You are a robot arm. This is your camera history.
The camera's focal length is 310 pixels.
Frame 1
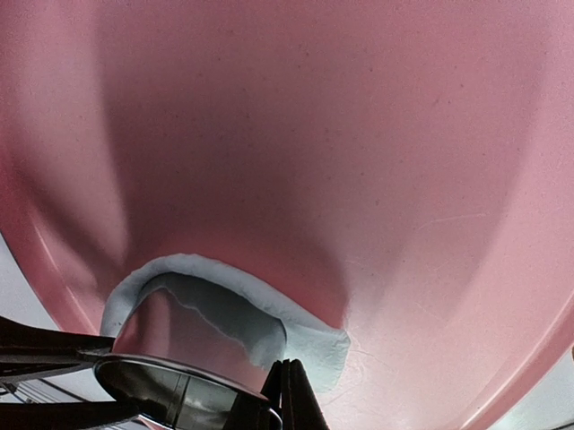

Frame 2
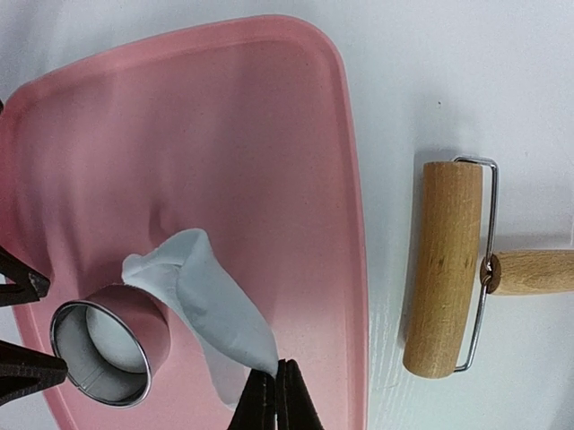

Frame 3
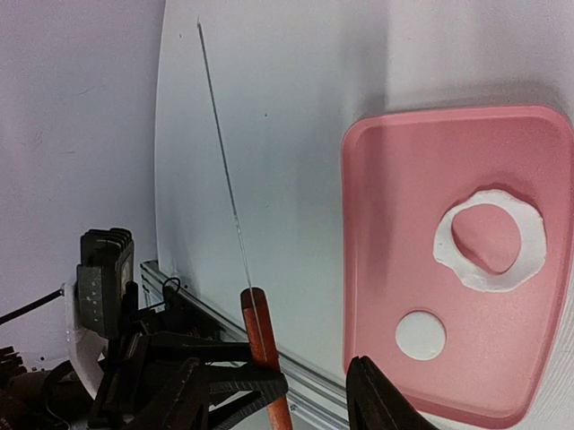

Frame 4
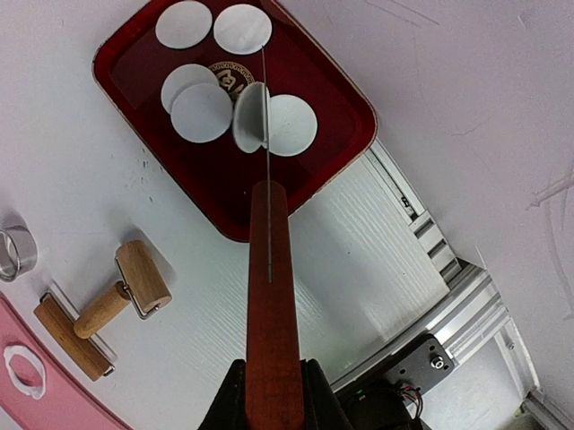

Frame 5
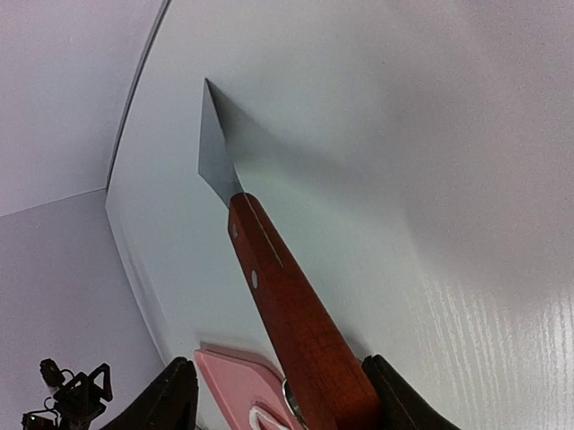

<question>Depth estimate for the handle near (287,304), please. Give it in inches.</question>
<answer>3.7 inches</answer>
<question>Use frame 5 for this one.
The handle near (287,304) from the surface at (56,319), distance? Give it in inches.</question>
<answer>34.3 inches</answer>
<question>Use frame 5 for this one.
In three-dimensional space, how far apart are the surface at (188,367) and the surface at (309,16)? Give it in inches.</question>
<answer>6.5 inches</answer>
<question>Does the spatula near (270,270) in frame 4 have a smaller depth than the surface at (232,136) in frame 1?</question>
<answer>no</answer>
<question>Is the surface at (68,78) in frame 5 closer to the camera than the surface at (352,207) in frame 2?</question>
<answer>no</answer>
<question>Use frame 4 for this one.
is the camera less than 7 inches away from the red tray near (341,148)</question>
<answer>no</answer>
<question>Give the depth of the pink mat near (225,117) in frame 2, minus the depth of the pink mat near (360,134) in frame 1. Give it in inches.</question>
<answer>3.5 inches</answer>
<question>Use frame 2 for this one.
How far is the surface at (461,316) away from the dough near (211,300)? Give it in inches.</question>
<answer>4.5 inches</answer>
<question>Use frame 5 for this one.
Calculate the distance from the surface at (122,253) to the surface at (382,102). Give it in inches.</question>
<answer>32.4 inches</answer>
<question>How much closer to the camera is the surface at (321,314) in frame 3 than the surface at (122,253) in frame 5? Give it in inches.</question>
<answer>16.1 inches</answer>
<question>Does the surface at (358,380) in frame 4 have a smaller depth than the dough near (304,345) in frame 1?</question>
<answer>no</answer>
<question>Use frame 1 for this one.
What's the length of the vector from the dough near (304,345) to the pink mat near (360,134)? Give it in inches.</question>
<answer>2.8 inches</answer>
